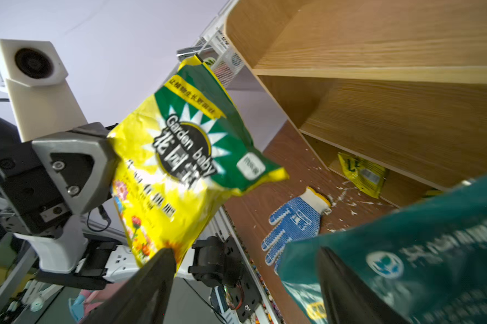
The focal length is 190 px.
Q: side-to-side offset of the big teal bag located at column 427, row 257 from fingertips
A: Right: 0.104 meters.
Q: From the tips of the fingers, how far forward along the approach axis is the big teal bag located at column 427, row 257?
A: 0.008 meters.
